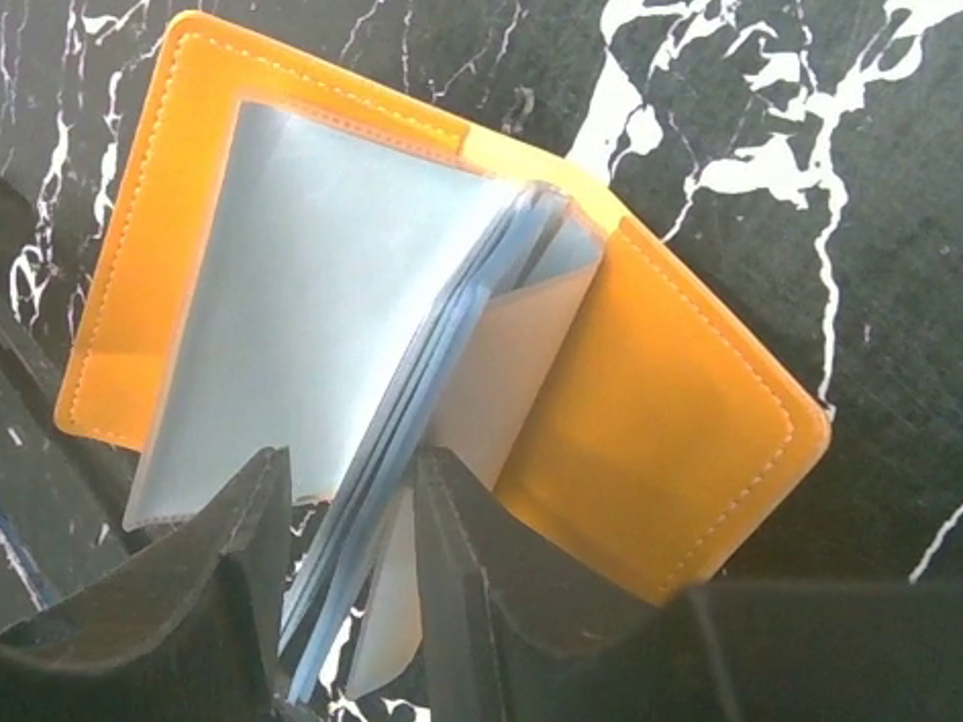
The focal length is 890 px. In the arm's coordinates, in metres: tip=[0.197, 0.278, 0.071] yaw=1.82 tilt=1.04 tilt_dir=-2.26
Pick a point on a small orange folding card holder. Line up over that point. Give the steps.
Small orange folding card holder: pixel (676, 433)
Going straight down, the gripper lands at: (361, 460)
Gap right in the image ≈ 0.034 m
Gap up in the image ≈ 0.003 m
Image right, in the arm's axes = (cos(yaw), sin(yaw)) = (cos(1.82), sin(1.82)) = (-0.247, 0.969)
Image up, in the arm's axes = (-sin(yaw), cos(yaw)) = (-0.969, -0.247)
Move = gap right · image right + gap up · image up = 0.034 · (-0.247, 0.969) + 0.003 · (-0.969, -0.247) = (-0.011, 0.032) m
Target = tip + move = (0.197, 0.278) + (-0.011, 0.032) = (0.186, 0.310) m
Distance to move = √((-0.011)² + 0.032²) = 0.034 m
Already lined up (within 0.02 m)? 0.034 ≥ 0.02, so no
